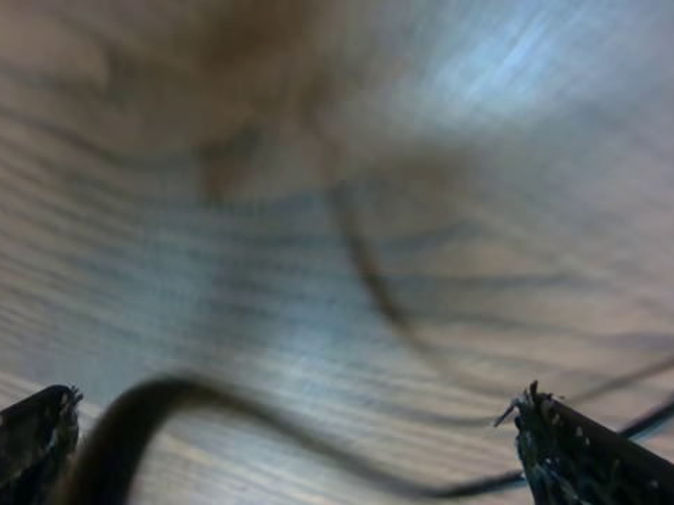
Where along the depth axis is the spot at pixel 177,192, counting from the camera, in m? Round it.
0.12 m
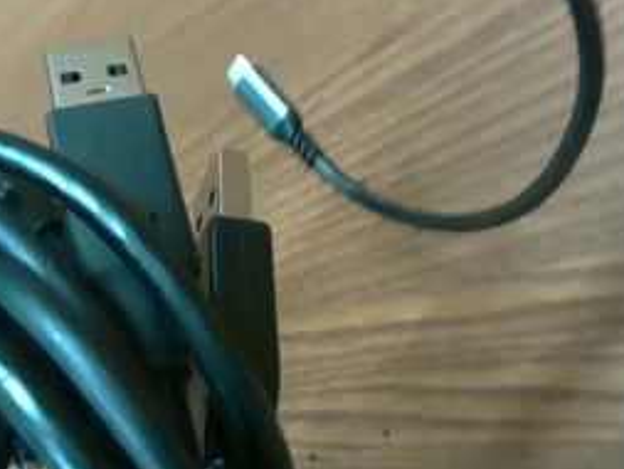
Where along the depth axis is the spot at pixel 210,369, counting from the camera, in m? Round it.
0.09 m
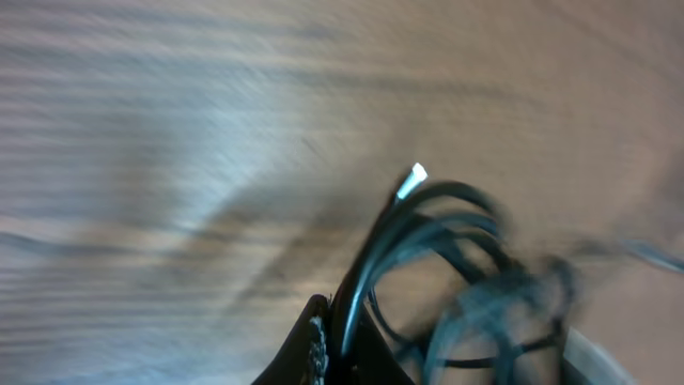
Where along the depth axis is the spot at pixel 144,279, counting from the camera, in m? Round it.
0.17 m
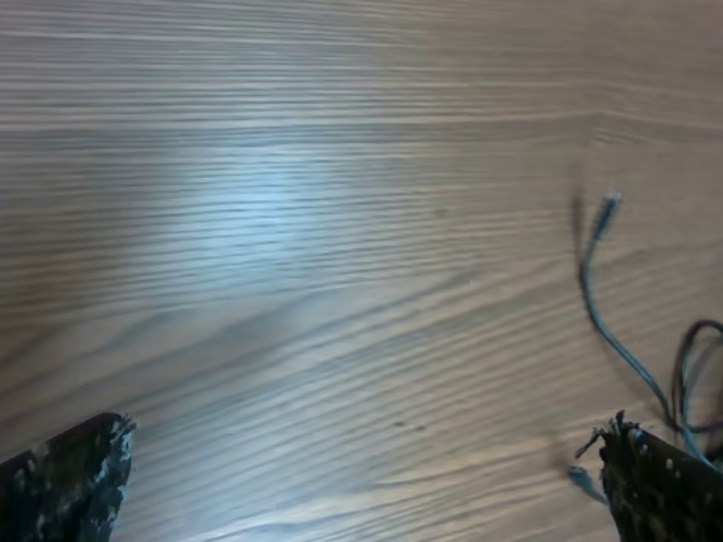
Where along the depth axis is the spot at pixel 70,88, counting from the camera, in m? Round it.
0.23 m
